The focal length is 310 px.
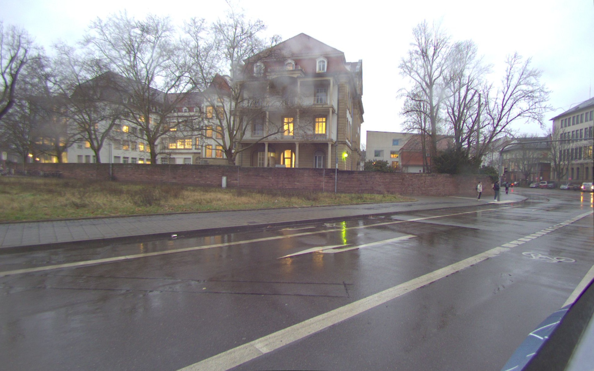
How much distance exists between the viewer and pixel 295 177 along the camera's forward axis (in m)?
31.2

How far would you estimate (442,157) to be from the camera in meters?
33.3

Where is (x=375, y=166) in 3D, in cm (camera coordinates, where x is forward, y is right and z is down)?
(3068, 821, -151)

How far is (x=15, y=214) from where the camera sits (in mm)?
9036

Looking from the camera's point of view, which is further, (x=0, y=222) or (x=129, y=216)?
(x=129, y=216)

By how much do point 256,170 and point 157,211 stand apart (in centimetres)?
2153

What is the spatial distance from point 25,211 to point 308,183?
23.8m

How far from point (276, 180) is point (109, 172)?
2316 cm

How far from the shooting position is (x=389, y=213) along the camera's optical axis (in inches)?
586

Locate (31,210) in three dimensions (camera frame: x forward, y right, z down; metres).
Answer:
(9.54, -8.13, 0.86)

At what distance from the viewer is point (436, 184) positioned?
31871mm

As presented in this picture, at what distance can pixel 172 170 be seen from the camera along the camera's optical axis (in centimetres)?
3570

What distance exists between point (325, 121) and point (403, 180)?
16283mm

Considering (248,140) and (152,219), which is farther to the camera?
(248,140)

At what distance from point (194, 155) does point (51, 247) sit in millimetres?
70926

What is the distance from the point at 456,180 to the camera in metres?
32.8

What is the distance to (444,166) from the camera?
32.3 meters

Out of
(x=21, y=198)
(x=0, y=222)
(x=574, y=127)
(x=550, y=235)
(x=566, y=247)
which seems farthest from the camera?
(x=574, y=127)

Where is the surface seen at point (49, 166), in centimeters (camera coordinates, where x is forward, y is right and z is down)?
(4776, -3793, -228)

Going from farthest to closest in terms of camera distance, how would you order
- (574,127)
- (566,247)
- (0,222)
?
(574,127), (0,222), (566,247)

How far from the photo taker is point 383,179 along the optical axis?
30605 millimetres

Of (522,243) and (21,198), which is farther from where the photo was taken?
(21,198)

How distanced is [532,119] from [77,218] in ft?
130
